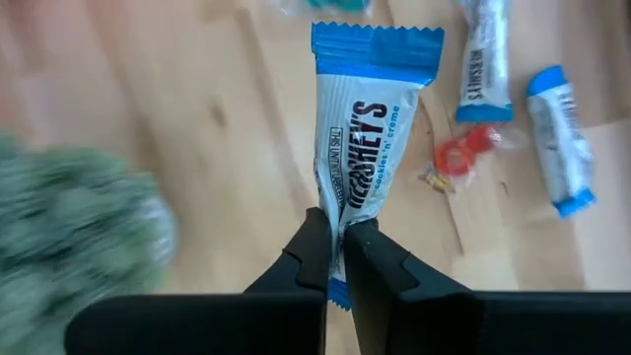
Distance from the spot at column 466, row 167 to the spot at column 200, row 185? Answer in meters.
0.20 metres
How far is the spot at column 376, row 59 from where the picture was taken? Answer in meters.
0.08 metres
What's the straight distance from the spot at column 280, row 46 over to the spot at column 161, row 146? Answer in meters.
0.12 metres
The spot at column 280, row 46 — depth? Answer in meters.
0.23 metres
From this vantage point, how far off is the spot at column 193, row 86? Answer in meters.
0.25 metres
Where along the depth axis is the spot at column 192, row 196, counting from the camera? Answer in meters.
0.26 metres
the spot at column 200, row 185 vs the spot at column 466, row 167, which is further away
The spot at column 200, row 185
